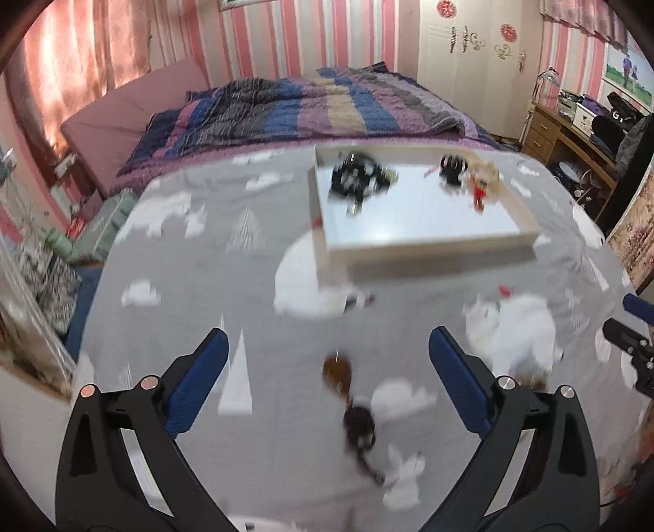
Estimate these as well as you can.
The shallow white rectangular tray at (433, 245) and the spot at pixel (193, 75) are 290 cm apart.
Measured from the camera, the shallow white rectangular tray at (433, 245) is 28 cm away.
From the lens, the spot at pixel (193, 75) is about 184 cm away.
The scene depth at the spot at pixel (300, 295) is 27 cm.
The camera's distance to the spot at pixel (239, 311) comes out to 26 cm.
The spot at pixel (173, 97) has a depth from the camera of 154 cm.
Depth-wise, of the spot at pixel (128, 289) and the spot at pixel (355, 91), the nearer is the spot at pixel (128, 289).
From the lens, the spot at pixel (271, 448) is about 17 cm away.
